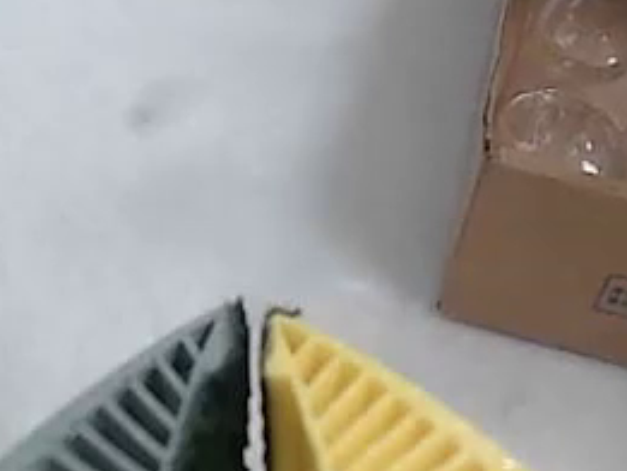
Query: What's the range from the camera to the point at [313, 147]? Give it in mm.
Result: The camera is 300 mm from the point at [313, 147].
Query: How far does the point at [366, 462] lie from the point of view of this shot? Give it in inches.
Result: The depth is 4.1 in.
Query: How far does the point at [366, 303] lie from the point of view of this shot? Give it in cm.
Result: I'd say 26.3 cm.
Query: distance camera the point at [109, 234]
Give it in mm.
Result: The depth is 270 mm.
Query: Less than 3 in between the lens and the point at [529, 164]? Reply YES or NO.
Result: NO
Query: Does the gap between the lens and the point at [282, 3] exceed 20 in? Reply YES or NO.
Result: NO
